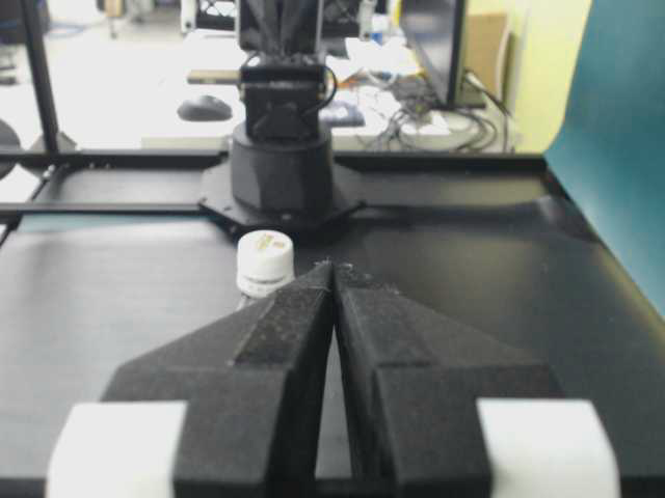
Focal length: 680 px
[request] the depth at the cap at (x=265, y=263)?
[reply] 37.1 centimeters
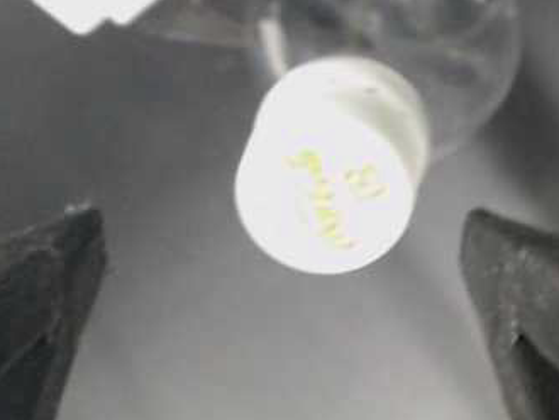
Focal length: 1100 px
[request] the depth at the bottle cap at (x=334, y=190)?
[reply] 19.1 centimeters
